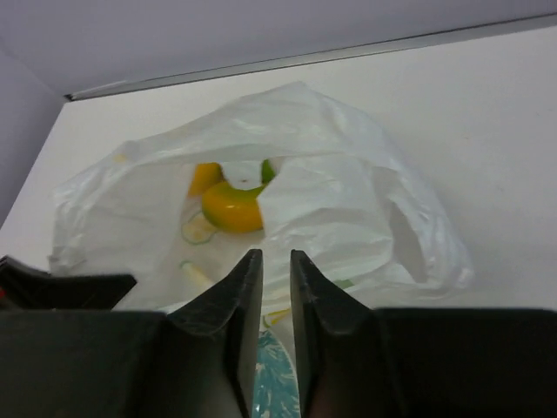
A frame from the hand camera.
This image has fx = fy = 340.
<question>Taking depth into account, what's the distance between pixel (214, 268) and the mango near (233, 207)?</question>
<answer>around 0.083 meters</answer>
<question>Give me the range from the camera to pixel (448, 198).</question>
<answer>around 0.371 meters</answer>
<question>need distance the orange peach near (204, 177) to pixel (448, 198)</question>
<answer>around 0.296 meters</answer>
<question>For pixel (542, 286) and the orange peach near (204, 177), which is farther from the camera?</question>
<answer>the orange peach near (204, 177)</answer>
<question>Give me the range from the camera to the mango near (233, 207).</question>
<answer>around 0.413 meters</answer>
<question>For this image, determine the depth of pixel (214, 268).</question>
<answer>around 0.432 meters</answer>
